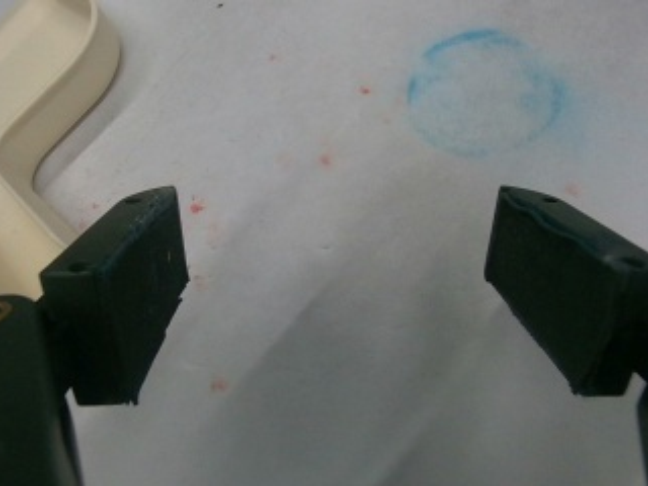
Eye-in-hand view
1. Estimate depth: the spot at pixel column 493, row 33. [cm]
Somewhere near 14.7 cm.
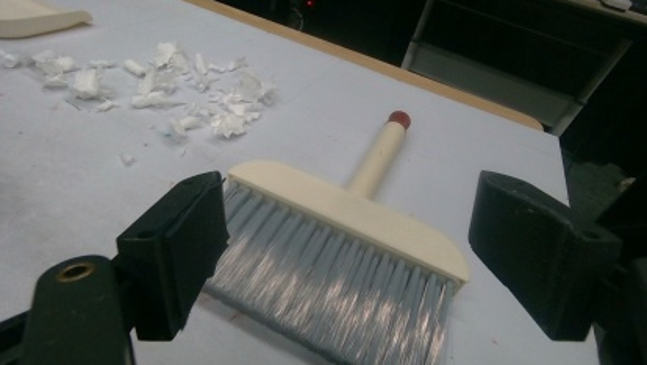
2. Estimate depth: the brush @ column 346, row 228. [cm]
Somewhere near 21.2 cm.
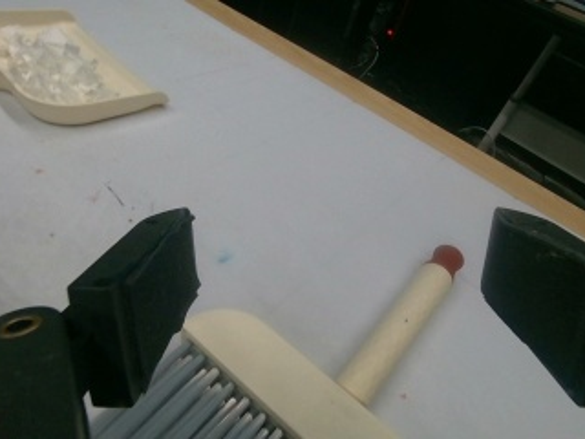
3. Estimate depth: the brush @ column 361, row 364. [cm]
Somewhere near 20.1 cm.
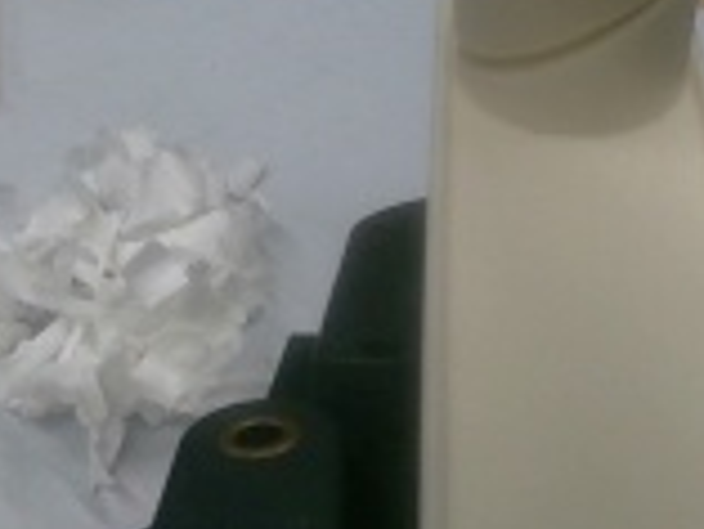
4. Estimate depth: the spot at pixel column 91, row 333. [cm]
Somewhere near 24.5 cm.
